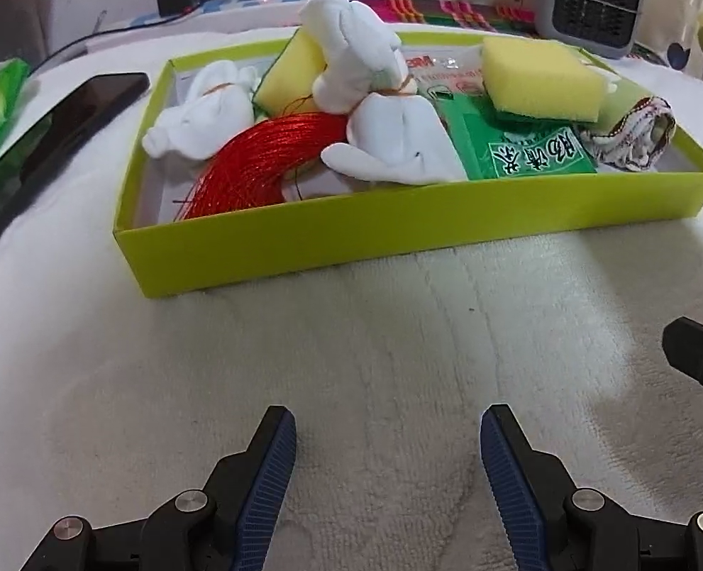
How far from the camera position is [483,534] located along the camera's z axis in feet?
0.340

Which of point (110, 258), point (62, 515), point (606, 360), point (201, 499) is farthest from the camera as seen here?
point (110, 258)

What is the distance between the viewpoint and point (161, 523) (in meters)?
0.068

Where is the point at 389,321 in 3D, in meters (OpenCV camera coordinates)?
(0.013, 0.012, 0.148)

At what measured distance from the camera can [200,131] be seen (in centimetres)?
16.4

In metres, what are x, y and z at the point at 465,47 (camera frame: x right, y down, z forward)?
(0.069, -0.150, 0.239)

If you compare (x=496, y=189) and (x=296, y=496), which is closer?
(x=296, y=496)

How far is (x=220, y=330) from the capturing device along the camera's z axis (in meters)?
0.146

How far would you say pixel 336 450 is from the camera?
0.121 meters

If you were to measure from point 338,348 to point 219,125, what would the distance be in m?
0.103

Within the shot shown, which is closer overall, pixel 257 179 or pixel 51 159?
pixel 257 179

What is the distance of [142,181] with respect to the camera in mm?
159

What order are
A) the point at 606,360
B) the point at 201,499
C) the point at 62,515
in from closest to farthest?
1. the point at 201,499
2. the point at 62,515
3. the point at 606,360

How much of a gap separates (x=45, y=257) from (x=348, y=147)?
154 millimetres

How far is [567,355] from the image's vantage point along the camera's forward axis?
139 millimetres

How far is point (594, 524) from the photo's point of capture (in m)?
0.062

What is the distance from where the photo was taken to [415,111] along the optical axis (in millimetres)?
153

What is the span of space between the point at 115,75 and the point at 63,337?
0.213m

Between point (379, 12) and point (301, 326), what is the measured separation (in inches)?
16.53

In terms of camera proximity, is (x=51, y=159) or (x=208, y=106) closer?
(x=208, y=106)

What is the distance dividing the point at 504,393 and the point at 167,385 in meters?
0.110

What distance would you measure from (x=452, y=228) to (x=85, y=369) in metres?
0.144

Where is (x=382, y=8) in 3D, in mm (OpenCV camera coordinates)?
(30, -324, 436)
